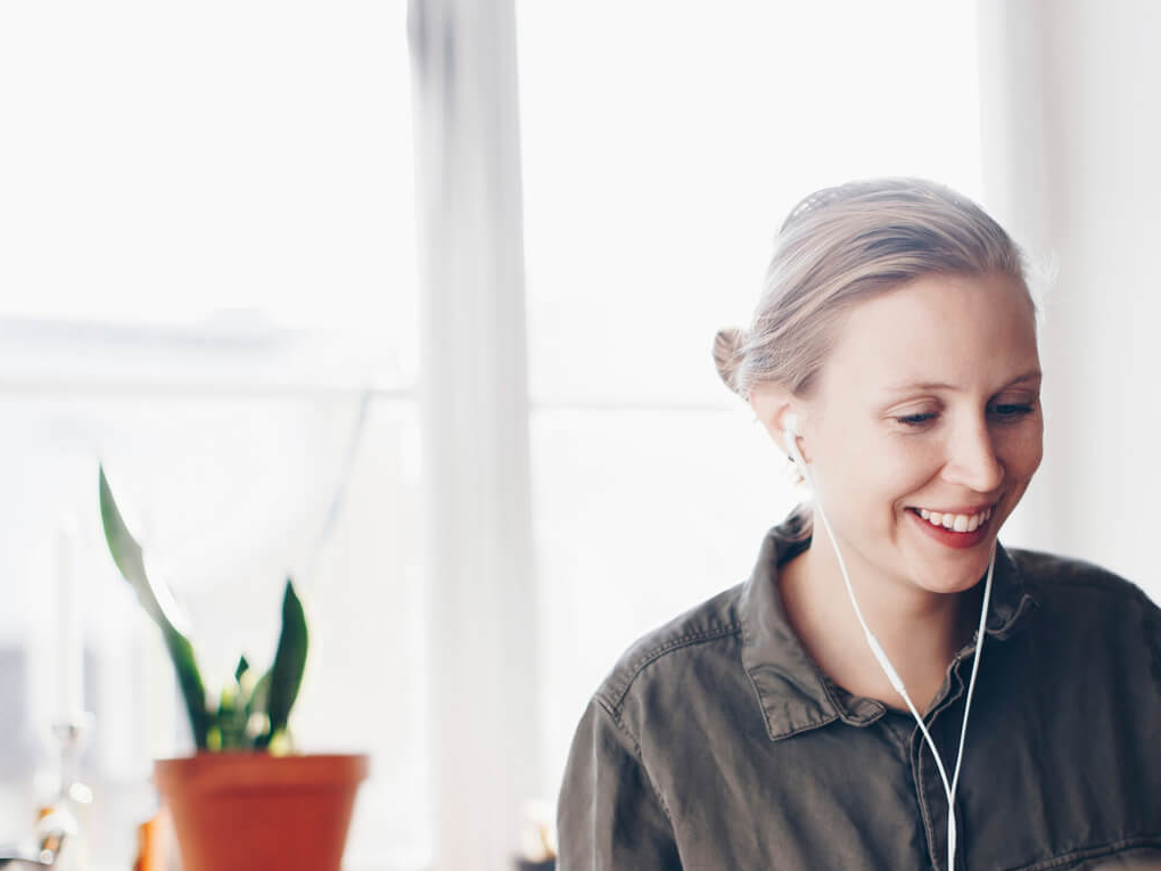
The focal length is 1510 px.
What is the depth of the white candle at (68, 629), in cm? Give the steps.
Opposite edges: (70, 534), (70, 727)
Physical size ~ 22.1 cm
Size in the image = 727 - 534 = 193 px
Distance = focal length * physical size / size in the image = 1510 * 22.1 / 193 = 172.9 cm
